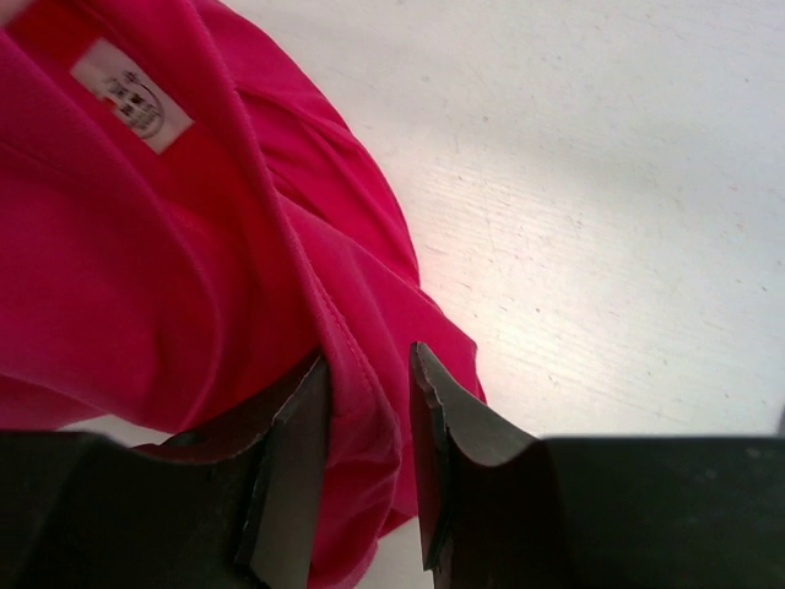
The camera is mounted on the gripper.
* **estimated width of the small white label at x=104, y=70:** 0.014 m.
